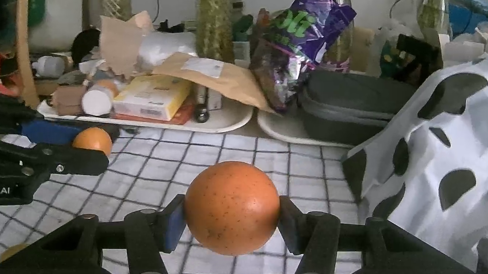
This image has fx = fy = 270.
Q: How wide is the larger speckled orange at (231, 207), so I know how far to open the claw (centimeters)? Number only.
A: 4.3
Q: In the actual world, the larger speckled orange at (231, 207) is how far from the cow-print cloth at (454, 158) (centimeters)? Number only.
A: 25.1
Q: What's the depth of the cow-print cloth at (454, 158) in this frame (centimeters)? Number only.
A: 21.2
